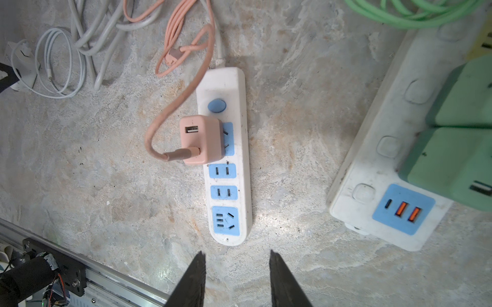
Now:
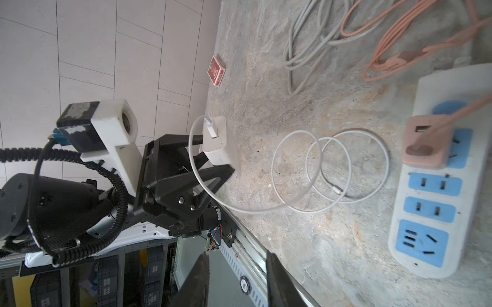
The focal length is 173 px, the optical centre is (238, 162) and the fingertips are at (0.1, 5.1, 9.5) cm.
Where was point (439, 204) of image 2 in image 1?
[228, 186]
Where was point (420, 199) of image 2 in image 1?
[218, 186]
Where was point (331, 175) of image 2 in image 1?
[163, 177]
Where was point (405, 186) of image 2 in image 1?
[208, 177]
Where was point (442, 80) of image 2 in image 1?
[209, 79]
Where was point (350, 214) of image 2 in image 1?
[186, 210]
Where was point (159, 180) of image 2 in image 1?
out of view
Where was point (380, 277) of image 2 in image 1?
[217, 255]
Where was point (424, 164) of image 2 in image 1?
[199, 162]
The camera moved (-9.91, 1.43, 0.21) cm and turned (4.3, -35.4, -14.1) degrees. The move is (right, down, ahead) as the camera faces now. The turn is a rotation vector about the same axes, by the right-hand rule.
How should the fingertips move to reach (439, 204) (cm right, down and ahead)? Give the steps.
Same point in image 1: (228, 186)
Lens distortion: small
Without the rotation = (228, 186) rotated by (-4.3, 35.4, 14.1) degrees = (337, 216)
Parallax in x = 337 − 439 = -102 px
Pixels from centre = 337 − 238 = 99 px
Depth = (focal length × move right − pixels from centre × move ahead) / parallax = (173 × (-9.91) − 99 × 0.21) / (-102) = (-1714.43 − 20.79) / (-102) = -1735.22 / (-102) = 17.0 cm
Right of the camera ≈ 19.9 cm
Down from the camera ≈ 3.7 cm
Offset = (right, down, depth) − fingertips = (19.9, 3.7, 17.0) − (0.1, 5.1, 9.5) = (19.8, -1.4, 7.5) cm
If I closed now, would that point be between the fingertips? no
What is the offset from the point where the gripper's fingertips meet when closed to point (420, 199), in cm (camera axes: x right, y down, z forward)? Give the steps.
Same point in image 1: (218, 186)
Lens distortion: small
Without the rotation = (218, 186) rotated by (-4.3, 35.4, 14.1) degrees = (324, 212)
Parallax in x = 324 − 420 = -96 px
Pixels from centre = 324 − 238 = 86 px
Depth = (focal length × move right − pixels from centre × move ahead) / parallax = (173 × (-9.91) − 86 × 0.21) / (-96) = (-1714.43 − 18.06) / (-96) = -1732.49 / (-96) = 18.0 cm
Right of the camera ≈ 19.0 cm
Down from the camera ≈ 3.5 cm
Offset = (right, down, depth) − fingertips = (19.0, 3.5, 18.0) − (0.1, 5.1, 9.5) = (18.9, -1.6, 8.5) cm
If I closed now, would that point be between the fingertips? no
